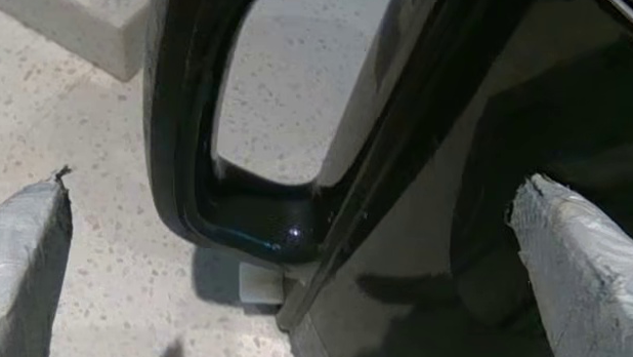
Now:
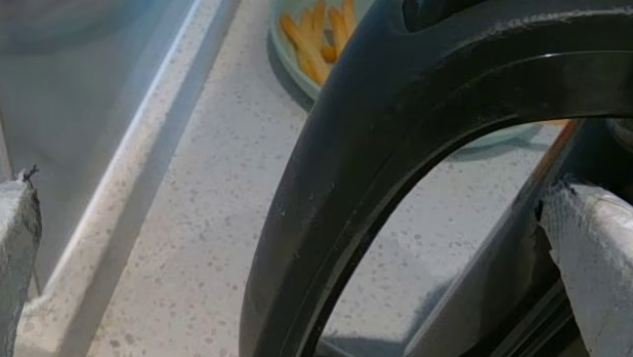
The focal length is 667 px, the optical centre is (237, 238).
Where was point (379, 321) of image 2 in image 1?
hidden
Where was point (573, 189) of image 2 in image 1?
on the gripper
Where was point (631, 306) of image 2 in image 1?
on the gripper
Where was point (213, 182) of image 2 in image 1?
out of view
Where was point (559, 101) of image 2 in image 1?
on the gripper
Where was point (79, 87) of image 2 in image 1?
out of view
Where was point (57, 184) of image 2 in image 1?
out of view
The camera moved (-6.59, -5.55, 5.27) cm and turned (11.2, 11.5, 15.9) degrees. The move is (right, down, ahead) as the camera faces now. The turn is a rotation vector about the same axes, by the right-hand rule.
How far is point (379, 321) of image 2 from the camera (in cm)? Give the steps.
Match in image 1: hidden, so can't triangulate
Depth by eye ≈ 33.0 cm
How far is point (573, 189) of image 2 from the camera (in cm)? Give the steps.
Match in image 1: it moves with the camera, so can't triangulate
Depth by eye ≈ 8.3 cm
